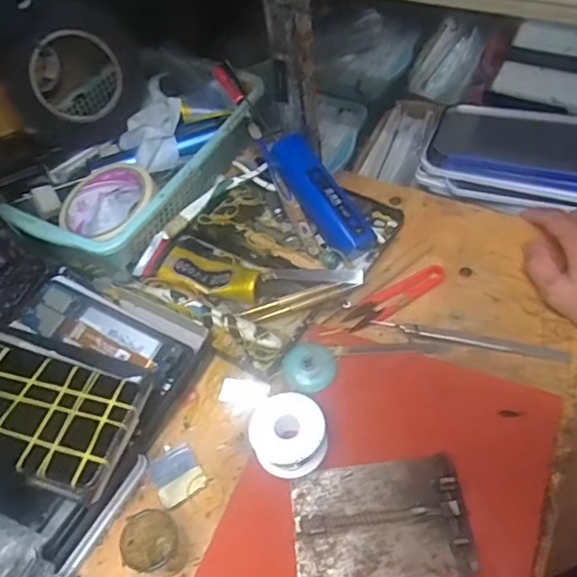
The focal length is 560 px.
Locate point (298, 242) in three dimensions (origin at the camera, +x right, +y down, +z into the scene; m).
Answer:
(0.009, -0.042, 0.524)

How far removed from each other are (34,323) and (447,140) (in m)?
0.418

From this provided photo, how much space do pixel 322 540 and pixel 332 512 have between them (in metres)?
0.020

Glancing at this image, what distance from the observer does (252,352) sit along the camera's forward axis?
479 mm

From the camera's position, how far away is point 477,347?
1.522ft

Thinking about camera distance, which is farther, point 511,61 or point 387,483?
point 511,61

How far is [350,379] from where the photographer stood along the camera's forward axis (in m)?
0.458

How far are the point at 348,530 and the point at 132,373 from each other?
188 mm

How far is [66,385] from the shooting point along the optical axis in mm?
392

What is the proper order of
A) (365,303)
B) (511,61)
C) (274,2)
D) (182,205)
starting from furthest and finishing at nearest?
(511,61)
(182,205)
(365,303)
(274,2)

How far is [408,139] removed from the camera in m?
0.741

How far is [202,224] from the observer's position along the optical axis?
551 mm

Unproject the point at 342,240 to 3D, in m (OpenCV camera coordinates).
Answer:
(0.050, -0.044, 0.520)

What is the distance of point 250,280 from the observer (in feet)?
1.628

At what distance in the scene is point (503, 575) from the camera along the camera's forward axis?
14.40 inches

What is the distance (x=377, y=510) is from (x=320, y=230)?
0.855 feet

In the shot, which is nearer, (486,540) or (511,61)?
(486,540)

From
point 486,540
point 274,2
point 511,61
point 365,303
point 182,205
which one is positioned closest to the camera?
point 486,540

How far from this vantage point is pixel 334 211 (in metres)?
0.509

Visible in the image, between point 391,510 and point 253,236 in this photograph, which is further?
point 253,236

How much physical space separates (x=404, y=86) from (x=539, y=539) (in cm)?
61.0

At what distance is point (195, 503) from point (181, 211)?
0.271 m

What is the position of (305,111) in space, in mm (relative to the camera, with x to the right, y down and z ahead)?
(15, -165, 525)
